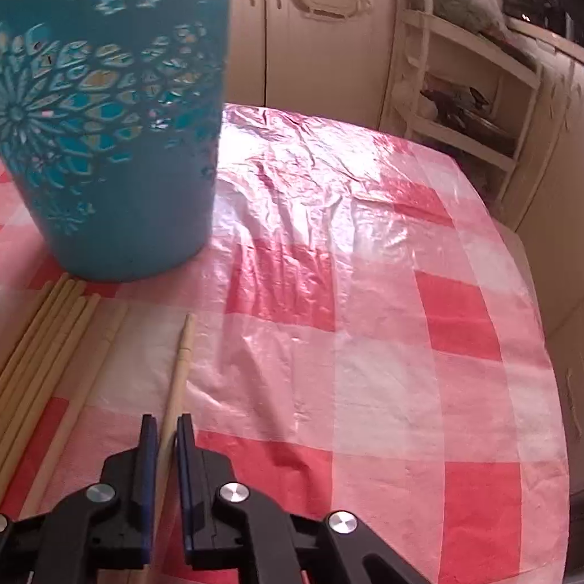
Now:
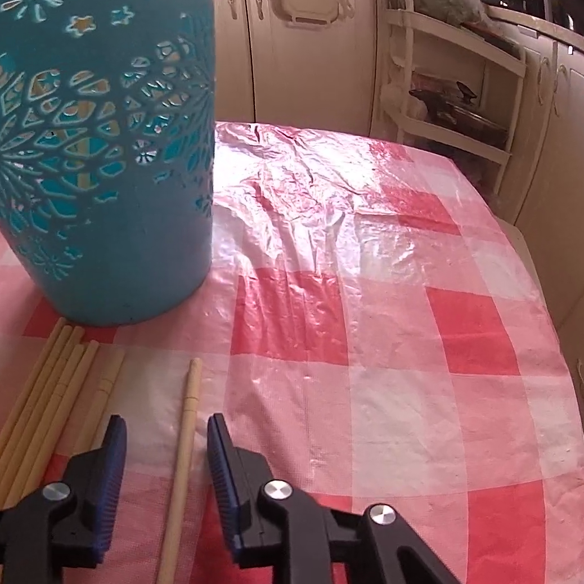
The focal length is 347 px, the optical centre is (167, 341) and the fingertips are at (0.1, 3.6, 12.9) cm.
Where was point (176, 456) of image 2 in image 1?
[168, 402]
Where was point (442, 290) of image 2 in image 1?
[430, 275]
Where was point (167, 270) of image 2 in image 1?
[171, 232]
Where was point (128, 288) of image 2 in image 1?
[133, 246]
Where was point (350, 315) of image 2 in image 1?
[339, 288]
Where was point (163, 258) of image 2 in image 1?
[168, 220]
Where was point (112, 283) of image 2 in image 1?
[118, 239]
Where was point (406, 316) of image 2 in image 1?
[393, 294]
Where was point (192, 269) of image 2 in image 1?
[193, 233]
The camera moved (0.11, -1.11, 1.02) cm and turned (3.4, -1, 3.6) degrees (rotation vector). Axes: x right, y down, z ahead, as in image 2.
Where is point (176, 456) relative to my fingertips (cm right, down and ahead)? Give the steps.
In image 1: (168, 402)
Lens distortion: too large to triangulate
Estimated depth ≈ 12.5 cm
Right of the camera ≈ 0.3 cm
Down from the camera ≈ 4.3 cm
Offset = (right, down, depth) - fingertips = (0.3, 4.3, 12.5) - (0.1, 3.6, 12.9) = (0.2, 0.7, -0.4) cm
Between the fingers? yes
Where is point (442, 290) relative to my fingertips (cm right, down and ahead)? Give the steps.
In image 1: (430, 275)
Lens distortion: too large to triangulate
Estimated depth ≈ 14.8 cm
Right of the camera ≈ 15.4 cm
Down from the camera ≈ -2.9 cm
Offset = (right, down, depth) - fingertips = (15.4, -2.9, 14.8) - (0.1, 3.6, 12.9) = (15.3, -6.5, 1.9) cm
Between the fingers? no
